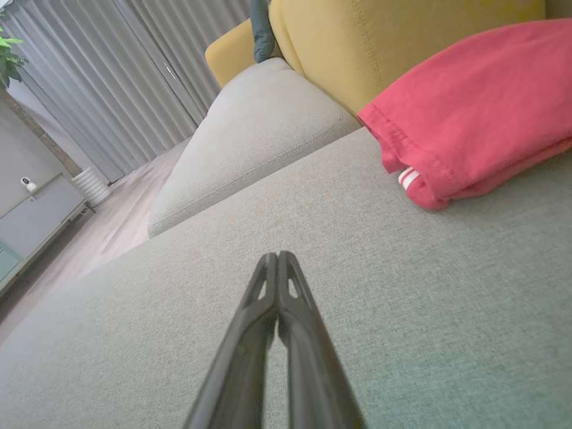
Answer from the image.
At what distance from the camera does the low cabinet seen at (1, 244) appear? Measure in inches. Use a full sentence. The low cabinet seen at (1, 244) is at a depth of 77.4 inches.
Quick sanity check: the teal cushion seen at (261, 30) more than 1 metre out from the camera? yep
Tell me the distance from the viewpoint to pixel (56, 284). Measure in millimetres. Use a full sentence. Relative to the camera, pixel (56, 284) sits at a depth of 1835 millimetres.
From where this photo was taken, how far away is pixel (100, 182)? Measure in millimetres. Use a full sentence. Pixel (100, 182) lies at roughly 3356 millimetres from the camera.
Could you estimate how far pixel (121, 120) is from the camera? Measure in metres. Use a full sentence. Relative to the camera, pixel (121, 120) sits at a depth of 3.692 metres.
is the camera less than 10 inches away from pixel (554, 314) yep
